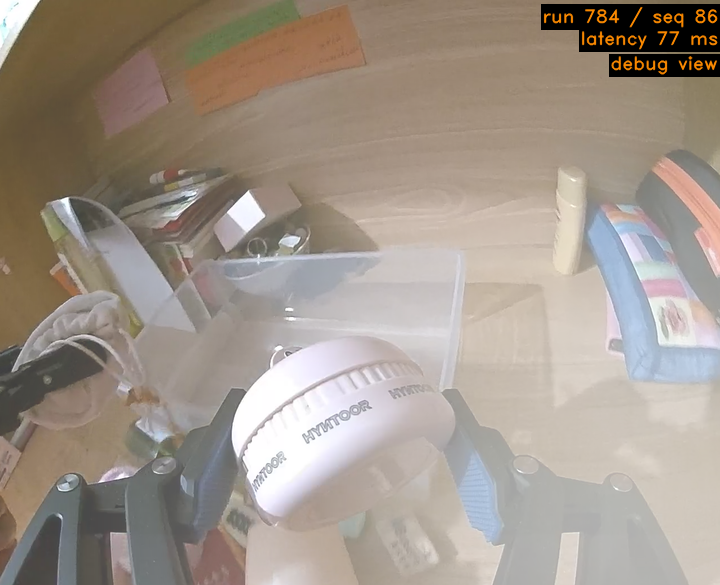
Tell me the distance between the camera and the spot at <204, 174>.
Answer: approx. 359mm
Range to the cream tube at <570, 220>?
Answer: approx. 258mm
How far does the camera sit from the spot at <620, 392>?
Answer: approx. 193mm
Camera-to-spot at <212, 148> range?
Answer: approx. 363mm
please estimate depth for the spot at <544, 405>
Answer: approx. 209mm
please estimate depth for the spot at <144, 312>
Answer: approx. 398mm
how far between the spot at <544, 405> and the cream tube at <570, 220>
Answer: approx. 158mm
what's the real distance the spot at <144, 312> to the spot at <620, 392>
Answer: approx. 519mm
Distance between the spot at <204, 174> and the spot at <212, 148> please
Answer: approx. 36mm
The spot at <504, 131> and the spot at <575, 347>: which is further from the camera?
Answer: the spot at <504, 131>
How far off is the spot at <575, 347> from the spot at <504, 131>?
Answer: approx. 199mm
